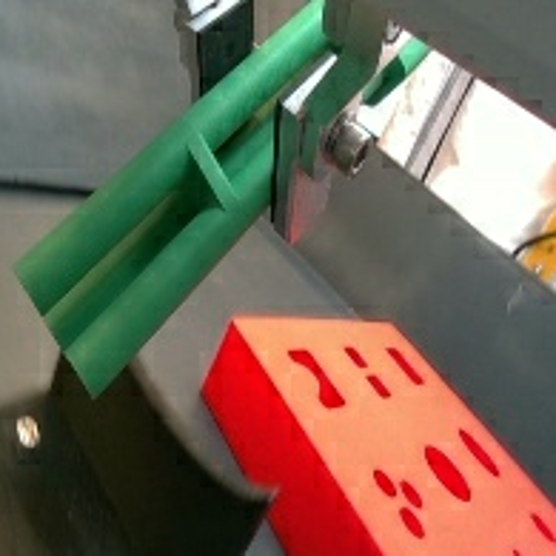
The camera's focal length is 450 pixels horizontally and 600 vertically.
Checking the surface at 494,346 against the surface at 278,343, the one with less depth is the surface at 278,343.
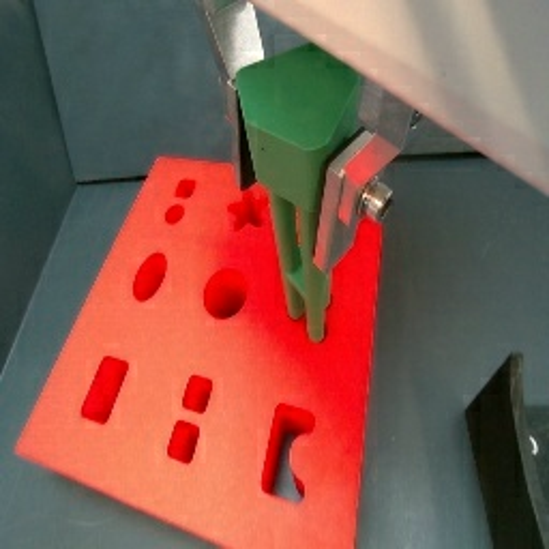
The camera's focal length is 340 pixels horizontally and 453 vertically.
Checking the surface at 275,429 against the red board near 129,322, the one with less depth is the surface at 275,429.
